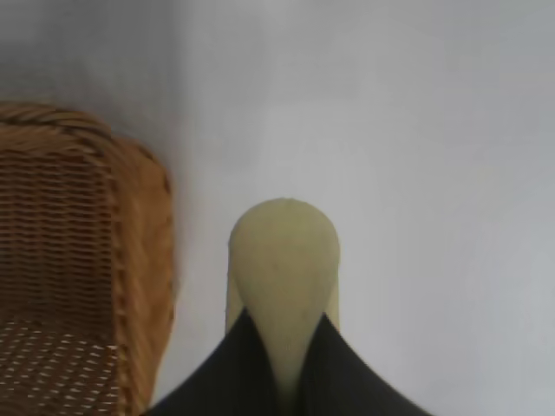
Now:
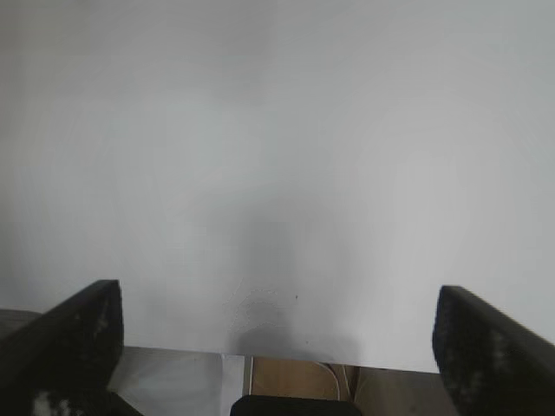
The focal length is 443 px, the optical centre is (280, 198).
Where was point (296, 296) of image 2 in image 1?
out of view
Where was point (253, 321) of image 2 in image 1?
out of view
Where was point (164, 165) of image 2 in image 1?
out of view
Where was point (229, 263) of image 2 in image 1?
out of view
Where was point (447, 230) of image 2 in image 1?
out of view
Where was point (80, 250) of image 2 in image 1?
out of view
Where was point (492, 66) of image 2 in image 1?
out of view
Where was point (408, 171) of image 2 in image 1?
out of view
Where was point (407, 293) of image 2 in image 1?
out of view
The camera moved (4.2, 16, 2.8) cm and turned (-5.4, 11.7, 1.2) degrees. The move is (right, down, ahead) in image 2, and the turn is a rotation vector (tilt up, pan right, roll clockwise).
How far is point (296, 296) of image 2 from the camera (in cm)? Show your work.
Match in image 1: out of view, so can't triangulate
Depth ≈ 30.8 cm
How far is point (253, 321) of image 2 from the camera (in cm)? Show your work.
Match in image 1: out of view, so can't triangulate
Depth ≈ 31.4 cm
